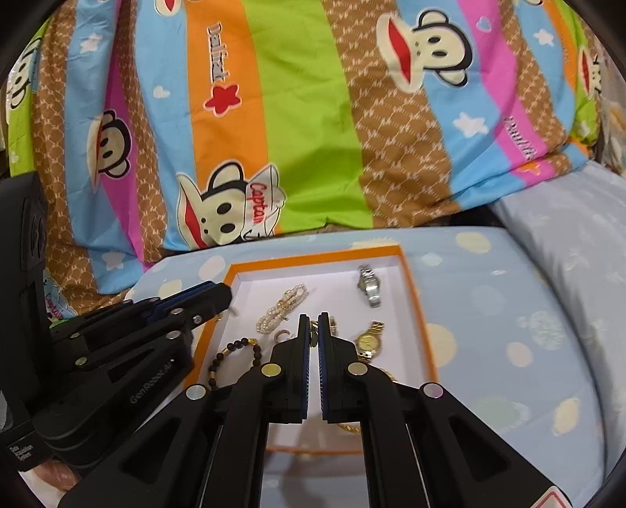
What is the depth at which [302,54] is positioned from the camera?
0.306 m

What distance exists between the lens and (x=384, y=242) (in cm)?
31.2

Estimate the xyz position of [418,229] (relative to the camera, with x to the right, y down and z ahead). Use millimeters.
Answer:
(148, -48, 323)

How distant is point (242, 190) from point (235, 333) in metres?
0.242

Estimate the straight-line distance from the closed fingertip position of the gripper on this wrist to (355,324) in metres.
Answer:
0.108

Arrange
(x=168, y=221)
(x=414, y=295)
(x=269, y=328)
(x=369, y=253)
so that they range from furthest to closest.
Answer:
(x=168, y=221), (x=369, y=253), (x=269, y=328), (x=414, y=295)

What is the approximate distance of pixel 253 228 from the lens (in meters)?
0.387

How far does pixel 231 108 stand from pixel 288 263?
11.61 inches

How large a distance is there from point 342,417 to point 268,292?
8.95 inches

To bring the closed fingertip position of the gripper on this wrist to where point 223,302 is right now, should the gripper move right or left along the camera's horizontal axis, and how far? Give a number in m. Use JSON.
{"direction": "left", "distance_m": 0.061}

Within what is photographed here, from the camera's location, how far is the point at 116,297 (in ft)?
1.426

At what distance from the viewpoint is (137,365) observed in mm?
63

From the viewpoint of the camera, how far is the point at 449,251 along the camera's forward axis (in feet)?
0.890

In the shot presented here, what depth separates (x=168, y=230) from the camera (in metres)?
0.423

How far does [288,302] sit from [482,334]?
0.657 feet

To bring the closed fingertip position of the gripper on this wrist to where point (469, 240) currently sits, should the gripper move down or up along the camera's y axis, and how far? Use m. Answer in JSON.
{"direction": "up", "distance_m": 0.066}

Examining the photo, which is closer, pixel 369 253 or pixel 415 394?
pixel 415 394

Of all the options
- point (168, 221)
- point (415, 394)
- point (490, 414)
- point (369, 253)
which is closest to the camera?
point (415, 394)

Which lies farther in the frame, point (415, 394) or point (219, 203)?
point (219, 203)

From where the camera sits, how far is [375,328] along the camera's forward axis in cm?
21.5

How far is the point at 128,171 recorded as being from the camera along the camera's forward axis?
43.5cm

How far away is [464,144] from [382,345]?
32.8cm

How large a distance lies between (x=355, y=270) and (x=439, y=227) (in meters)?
0.152

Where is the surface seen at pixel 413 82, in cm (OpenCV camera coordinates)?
(17.2, -31.3, 30.8)

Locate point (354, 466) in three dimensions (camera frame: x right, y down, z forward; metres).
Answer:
(0.029, 0.148, 0.127)

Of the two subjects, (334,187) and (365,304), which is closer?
(365,304)

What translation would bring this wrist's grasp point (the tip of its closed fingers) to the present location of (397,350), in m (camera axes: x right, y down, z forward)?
(0.072, 0.041, 0.067)
